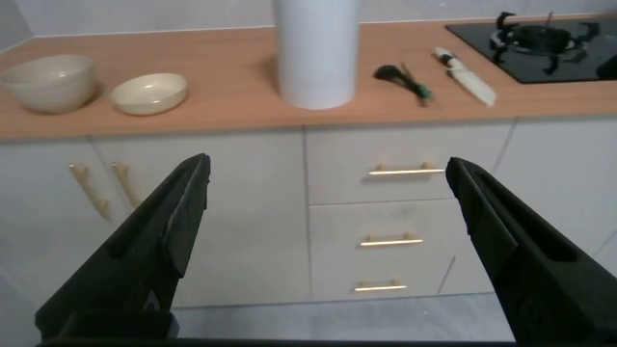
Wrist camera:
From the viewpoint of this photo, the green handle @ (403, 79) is 59.3 cm away.
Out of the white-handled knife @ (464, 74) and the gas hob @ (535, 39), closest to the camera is the white-handled knife.
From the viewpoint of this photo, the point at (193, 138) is 55.2 cm away.
